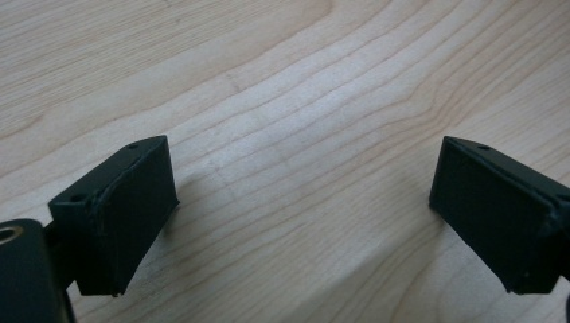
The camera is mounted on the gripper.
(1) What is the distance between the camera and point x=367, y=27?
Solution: 0.135m
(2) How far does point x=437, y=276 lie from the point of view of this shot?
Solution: 0.094m
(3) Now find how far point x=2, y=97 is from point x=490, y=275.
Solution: 0.191m
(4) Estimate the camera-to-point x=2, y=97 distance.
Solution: 0.116m
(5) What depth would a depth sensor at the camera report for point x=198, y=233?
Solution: 0.098m
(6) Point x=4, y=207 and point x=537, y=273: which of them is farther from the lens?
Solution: point x=4, y=207
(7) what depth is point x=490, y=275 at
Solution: 0.095m
